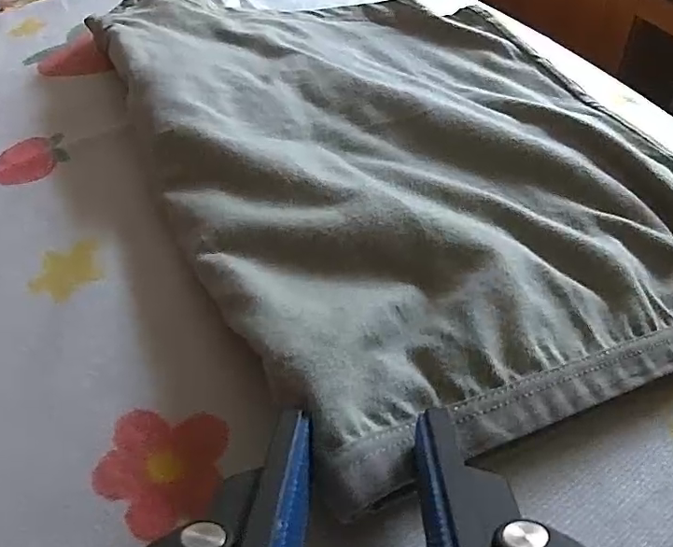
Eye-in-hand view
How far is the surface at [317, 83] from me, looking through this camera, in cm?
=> 23.0 cm
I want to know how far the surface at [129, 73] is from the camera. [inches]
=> 8.6 in
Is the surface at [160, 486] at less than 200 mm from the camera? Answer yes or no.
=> yes
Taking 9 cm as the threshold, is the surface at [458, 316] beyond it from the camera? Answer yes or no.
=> yes
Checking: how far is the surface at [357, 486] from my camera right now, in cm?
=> 11.6 cm
